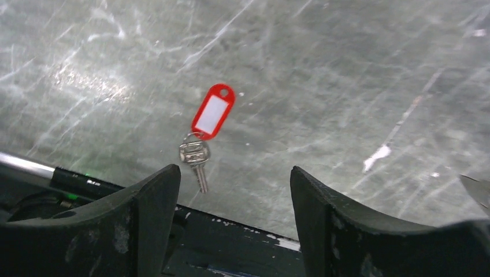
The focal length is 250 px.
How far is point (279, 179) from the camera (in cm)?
23.9
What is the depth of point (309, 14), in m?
0.18
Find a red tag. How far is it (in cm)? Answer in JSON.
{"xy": [218, 101], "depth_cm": 19.5}
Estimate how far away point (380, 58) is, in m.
0.20
